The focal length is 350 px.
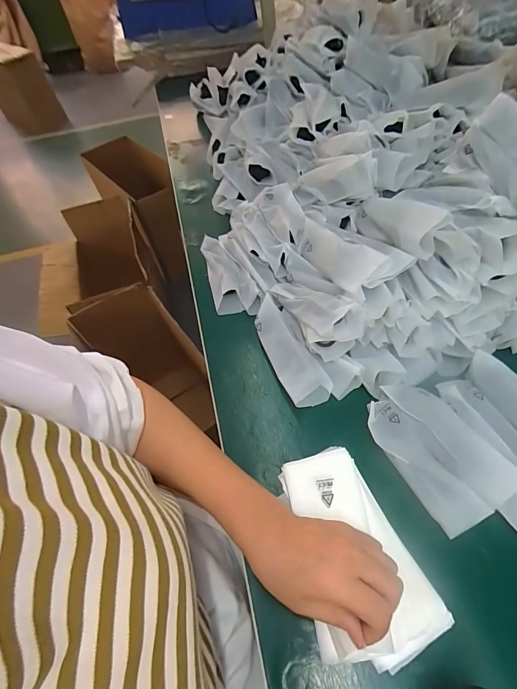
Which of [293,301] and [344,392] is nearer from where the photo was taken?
[344,392]

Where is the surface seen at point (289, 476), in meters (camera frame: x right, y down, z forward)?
(0.033, 0.137, 0.345)

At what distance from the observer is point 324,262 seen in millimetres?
459

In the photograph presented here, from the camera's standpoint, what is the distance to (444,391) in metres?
0.38

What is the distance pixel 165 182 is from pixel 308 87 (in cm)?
99.3

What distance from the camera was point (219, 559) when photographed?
1.134 ft

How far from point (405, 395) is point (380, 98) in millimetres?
503

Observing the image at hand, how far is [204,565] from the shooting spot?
1.073ft

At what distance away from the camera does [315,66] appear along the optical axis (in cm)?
70.4

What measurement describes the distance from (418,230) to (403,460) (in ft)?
0.80

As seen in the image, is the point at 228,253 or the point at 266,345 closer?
the point at 266,345

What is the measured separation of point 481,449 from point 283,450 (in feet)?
0.66

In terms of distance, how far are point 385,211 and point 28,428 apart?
417mm

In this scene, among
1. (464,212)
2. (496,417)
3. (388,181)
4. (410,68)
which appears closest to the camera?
(496,417)

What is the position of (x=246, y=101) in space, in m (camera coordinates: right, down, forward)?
(-0.016, -0.489, 0.792)

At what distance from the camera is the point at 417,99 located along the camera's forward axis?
562mm

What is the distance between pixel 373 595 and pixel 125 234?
5.048 feet

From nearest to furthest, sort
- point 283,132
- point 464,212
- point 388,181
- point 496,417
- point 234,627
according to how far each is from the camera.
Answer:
point 234,627
point 496,417
point 464,212
point 388,181
point 283,132

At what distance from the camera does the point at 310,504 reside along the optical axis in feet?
1.08

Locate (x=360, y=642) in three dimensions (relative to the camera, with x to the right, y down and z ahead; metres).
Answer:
(0.080, 0.232, 0.242)

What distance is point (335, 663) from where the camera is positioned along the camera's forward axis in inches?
9.81

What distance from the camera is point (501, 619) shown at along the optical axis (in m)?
0.30

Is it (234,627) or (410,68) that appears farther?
(410,68)
